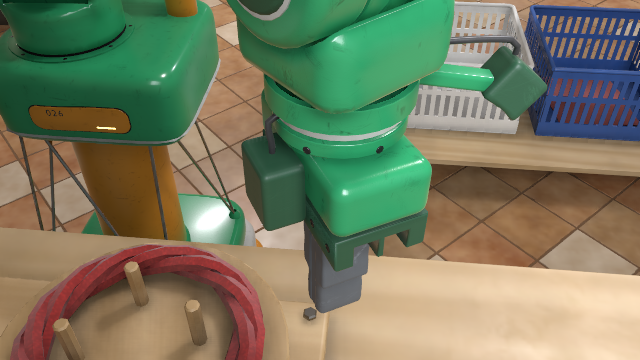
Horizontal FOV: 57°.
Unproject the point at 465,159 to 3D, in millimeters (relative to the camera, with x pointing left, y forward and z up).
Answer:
(-440, 1789, 62)

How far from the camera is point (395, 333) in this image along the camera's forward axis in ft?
1.582

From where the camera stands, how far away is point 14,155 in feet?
6.903

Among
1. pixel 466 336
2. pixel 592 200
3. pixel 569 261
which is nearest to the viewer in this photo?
pixel 466 336

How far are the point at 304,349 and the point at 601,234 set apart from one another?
5.256 feet

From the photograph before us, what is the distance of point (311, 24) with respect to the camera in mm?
196

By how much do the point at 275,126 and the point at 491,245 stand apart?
160.3cm

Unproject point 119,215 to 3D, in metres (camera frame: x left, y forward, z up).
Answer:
(0.394, 1.163, -0.070)

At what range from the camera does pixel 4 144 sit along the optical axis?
2150 millimetres

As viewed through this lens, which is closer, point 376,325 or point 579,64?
point 376,325

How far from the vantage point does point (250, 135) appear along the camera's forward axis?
2.185m

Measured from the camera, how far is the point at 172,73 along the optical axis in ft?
2.883

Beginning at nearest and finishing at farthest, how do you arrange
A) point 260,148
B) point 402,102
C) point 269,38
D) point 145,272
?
point 269,38 < point 402,102 < point 260,148 < point 145,272

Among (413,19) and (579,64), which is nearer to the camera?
(413,19)

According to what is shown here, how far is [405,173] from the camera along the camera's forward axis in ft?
0.835

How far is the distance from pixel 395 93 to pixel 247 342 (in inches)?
7.82

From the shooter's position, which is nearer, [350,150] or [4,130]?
[350,150]

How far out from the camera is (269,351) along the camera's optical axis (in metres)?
0.395

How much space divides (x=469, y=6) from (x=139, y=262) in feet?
6.136

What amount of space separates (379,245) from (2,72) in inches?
31.51

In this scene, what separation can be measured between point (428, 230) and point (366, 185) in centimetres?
160.5

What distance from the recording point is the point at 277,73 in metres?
0.239

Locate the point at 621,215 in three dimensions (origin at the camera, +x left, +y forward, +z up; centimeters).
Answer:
(-94.8, 186.0, -11.2)
